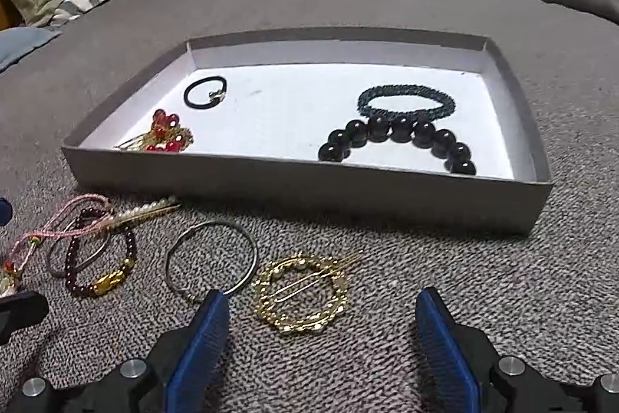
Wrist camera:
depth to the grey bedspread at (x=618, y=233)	14.8 centimetres
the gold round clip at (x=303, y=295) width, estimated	3.8 centimetres
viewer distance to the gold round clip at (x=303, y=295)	14.6 centimetres
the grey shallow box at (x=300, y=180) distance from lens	16.5 centimetres
